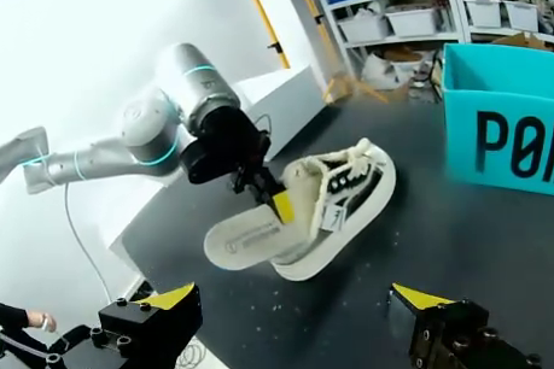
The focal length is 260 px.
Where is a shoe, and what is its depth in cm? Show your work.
Location: (340, 191)
Endpoints: (286, 167), (355, 236)
Span in pixels = sqrt((355 - 286)^2 + (236 - 167)^2) = 98 px
Physical span: about 13.5 cm
Distance from the camera = focal length * physical span / span in pixels = 260 * 13.5 / 98 = 35.8 cm
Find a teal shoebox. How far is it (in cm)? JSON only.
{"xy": [505, 106], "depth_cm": 22.1}
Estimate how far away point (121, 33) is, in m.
1.08
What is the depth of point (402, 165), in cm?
42.5
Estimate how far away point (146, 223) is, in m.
0.66
